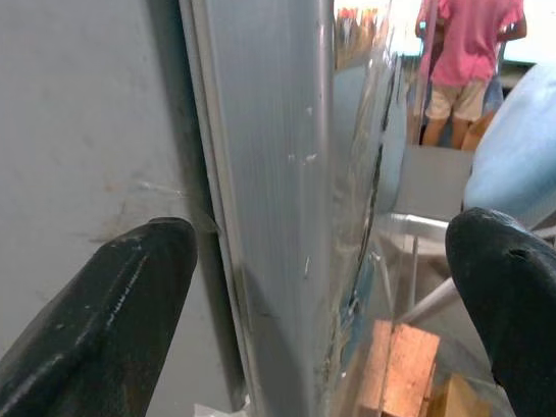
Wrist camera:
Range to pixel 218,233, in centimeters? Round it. 12
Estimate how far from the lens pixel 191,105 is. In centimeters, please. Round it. 11
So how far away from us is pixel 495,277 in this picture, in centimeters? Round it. 8
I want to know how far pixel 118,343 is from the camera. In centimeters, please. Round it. 6
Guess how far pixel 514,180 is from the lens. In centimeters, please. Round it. 68
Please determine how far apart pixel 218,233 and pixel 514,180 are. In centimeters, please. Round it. 70
